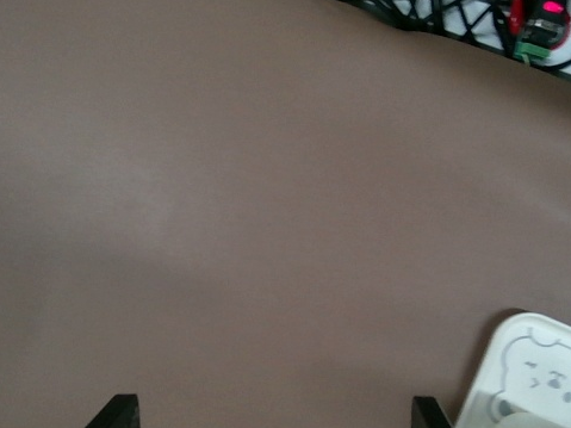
> From this vantage point, how far off is the surface at x=501, y=16?
42 cm
> How much distance separates the camera from the surface at x=315, y=359?
40 cm
> How far off is the surface at x=18, y=81 from whoever took this picture?
45 cm
> How far off is the surface at x=272, y=10 from whoever took this picture?
44 cm
> Using depth, how far is the surface at x=315, y=359 from the surface at x=348, y=202?
14 cm
